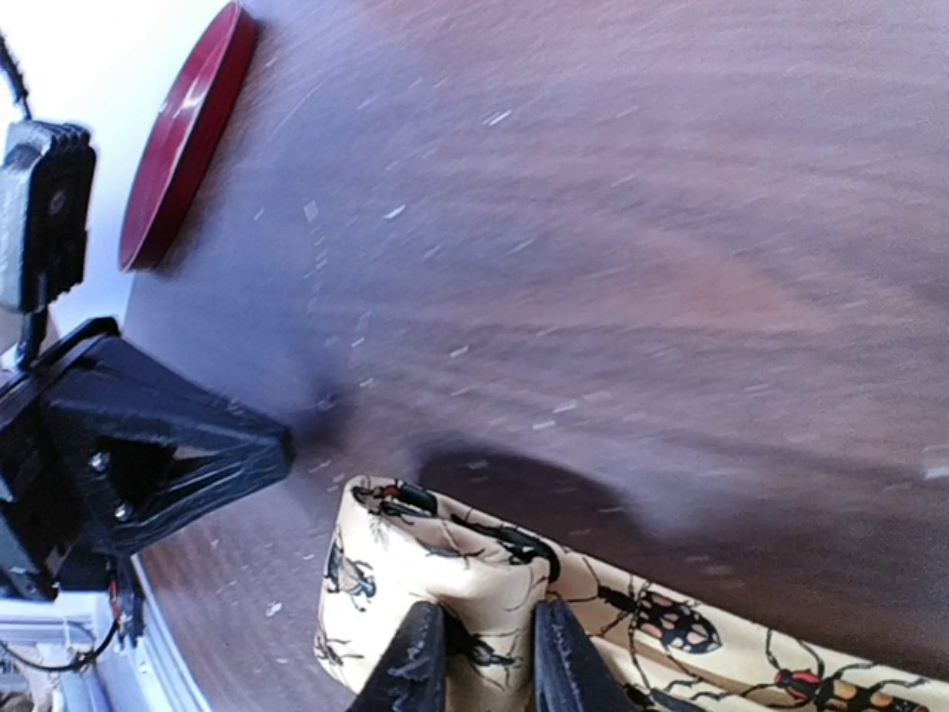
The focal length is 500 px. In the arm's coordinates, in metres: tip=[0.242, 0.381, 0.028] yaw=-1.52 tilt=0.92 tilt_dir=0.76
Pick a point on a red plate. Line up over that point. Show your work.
Red plate: pixel (232, 28)
Spot straight below the gripper: (489, 623)
Gap right in the image ≈ -0.245 m
Gap up in the image ≈ 0.370 m
Image right, in the arm's axes = (cos(yaw), sin(yaw)) = (cos(-1.52), sin(-1.52)) = (0.051, -0.999)
Image up, in the arm's axes = (-sin(yaw), cos(yaw)) = (0.999, 0.051)
Move = gap right * image right + gap up * image up = -0.245 * (0.051, -0.999) + 0.370 * (0.999, 0.051) = (0.357, 0.264) m
Goal = tip + move = (0.242, 0.381) + (0.357, 0.264) = (0.599, 0.645) m
Distance to move = sqrt(0.357^2 + 0.264^2) = 0.444 m
Lined up before the move (within 0.02 m)? 0.444 >= 0.02, so no
